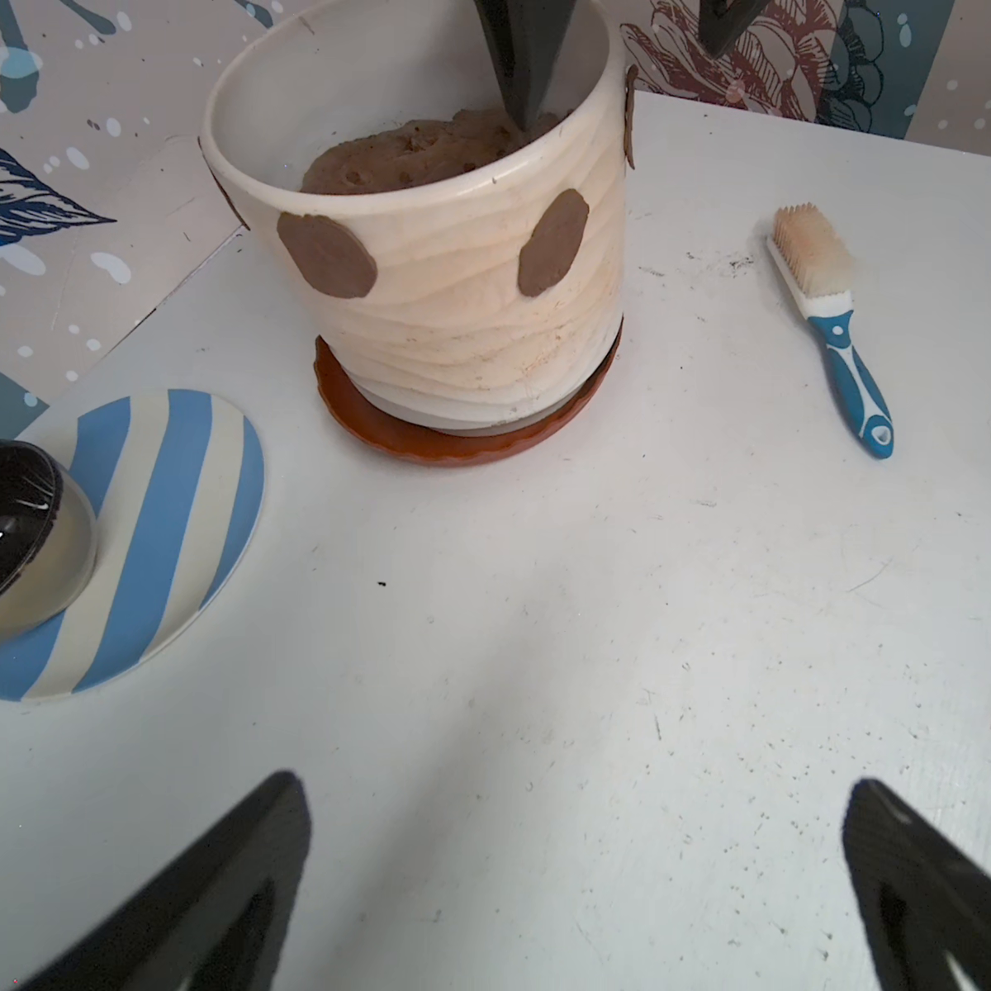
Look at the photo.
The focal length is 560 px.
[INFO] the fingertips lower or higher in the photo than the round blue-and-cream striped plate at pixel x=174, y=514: lower
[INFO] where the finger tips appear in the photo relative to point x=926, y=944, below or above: above
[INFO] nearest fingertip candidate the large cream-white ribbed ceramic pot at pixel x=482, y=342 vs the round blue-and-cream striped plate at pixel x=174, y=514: large cream-white ribbed ceramic pot
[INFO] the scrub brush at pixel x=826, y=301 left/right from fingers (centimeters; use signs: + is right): 17
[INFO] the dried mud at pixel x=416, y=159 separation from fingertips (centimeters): 31
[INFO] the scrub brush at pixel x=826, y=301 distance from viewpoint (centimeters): 37
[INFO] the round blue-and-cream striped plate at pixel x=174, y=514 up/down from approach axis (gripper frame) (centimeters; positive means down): 9
